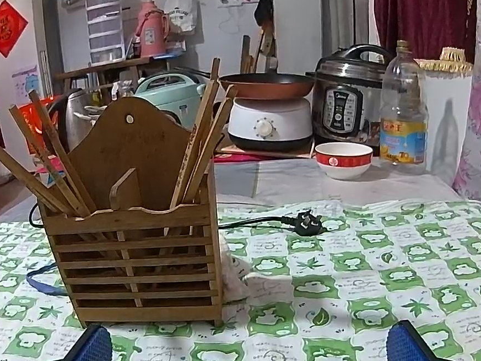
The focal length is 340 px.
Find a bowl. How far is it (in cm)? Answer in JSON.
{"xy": [342, 161], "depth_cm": 62.5}
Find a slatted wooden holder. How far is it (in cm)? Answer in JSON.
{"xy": [125, 273], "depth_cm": 27.0}
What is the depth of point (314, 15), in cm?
183.1
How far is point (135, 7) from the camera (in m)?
1.904
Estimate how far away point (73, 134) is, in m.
0.927
